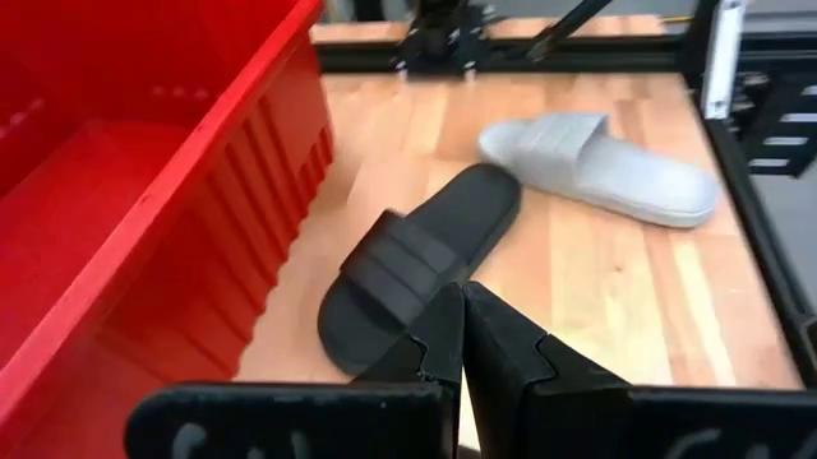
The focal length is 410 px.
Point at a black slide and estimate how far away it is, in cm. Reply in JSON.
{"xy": [421, 250], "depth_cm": 36.2}
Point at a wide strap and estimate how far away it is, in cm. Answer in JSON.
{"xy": [398, 265], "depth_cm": 36.0}
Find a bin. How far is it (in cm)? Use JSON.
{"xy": [166, 135], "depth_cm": 60.2}
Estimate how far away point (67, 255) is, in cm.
47.4
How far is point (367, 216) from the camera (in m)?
0.491
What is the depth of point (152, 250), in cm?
23.3
